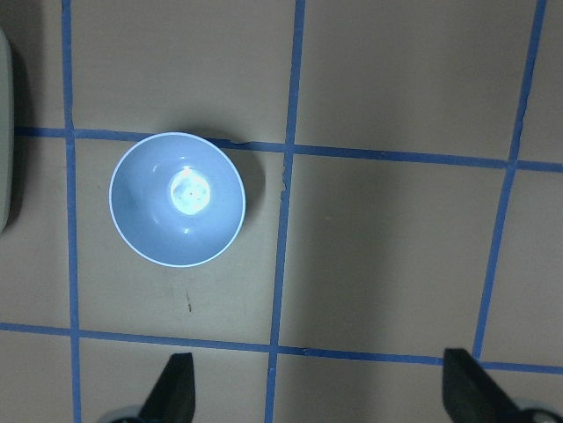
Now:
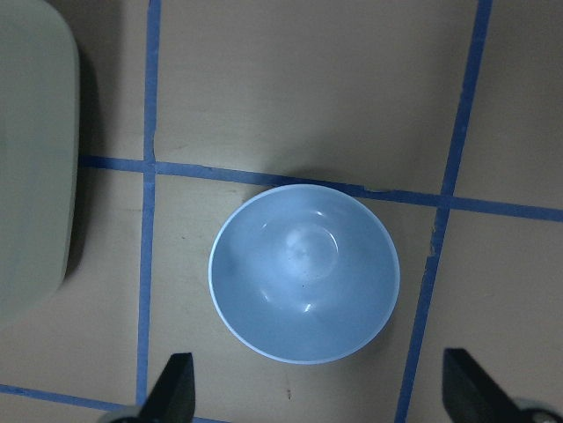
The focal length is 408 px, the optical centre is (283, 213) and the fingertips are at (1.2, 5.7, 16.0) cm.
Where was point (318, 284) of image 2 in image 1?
[198, 213]
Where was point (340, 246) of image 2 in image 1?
[210, 183]
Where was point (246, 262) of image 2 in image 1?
[144, 199]
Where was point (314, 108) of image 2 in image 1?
[188, 83]
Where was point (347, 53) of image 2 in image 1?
[207, 41]
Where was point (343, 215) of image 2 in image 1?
[208, 158]
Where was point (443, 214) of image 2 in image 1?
[289, 158]
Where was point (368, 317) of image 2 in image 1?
[229, 230]
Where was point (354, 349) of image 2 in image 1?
[222, 250]
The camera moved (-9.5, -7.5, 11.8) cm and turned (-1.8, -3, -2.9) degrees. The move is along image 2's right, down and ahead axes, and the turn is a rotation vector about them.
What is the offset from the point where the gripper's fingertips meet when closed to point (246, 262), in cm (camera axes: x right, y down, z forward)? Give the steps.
Match in image 1: (144, 199)
Lens distortion: small
Without the rotation = (144, 199) rotated by (1.8, 3, 2.9) degrees = (168, 180)
Parallax in y = 180 - 262 = -82 px
Pixels from centre = 180 - 213 = -33 px
Depth = (focal length * move down - pixels from centre * move ahead) / parallax = (408 * (-7.5) - (-33) * 11.8) / (-82) = (-3060 - (-389.4)) / (-82) = -2670.6 / (-82) = 32.6 cm
Right of the camera = (x - centre x) * depth / focal length = (246 - 283) * 32.6 / 408 = -3.0 cm
Down from the camera = (y - centre y) * depth / focal length = (262 - 213) * 32.6 / 408 = 3.9 cm
Offset = (right, down, depth) - fingertips = (-3.0, 3.9, 32.6) - (1.2, 5.7, 16.0) = (-4.2, -1.8, 16.6) cm
Would closing now pinch that exact spot? no
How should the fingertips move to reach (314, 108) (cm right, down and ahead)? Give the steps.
Match in image 1: (188, 83)
Lens distortion: small
Without the rotation = (188, 83) rotated by (1.8, 3, 2.9) degrees = (216, 66)
Parallax in x = 216 - 314 = -98 px
Pixels from centre = 216 - 283 = -67 px
Depth = (focal length * move right - pixels from centre * move ahead) / parallax = (408 * (-9.5) - (-67) * 11.8) / (-98) = (-3876 - (-790.6)) / (-98) = -3085.4 / (-98) = 31.5 cm
Right of the camera = (x - centre x) * depth / focal length = (314 - 283) * 31.5 / 408 = 2.4 cm
Down from the camera = (y - centre y) * depth / focal length = (108 - 213) * 31.5 / 408 = -8.1 cm
Offset = (right, down, depth) - fingertips = (2.4, -8.1, 31.5) - (1.2, 5.7, 16.0) = (1.2, -13.8, 15.5) cm
Would closing now pinch that exact spot? no
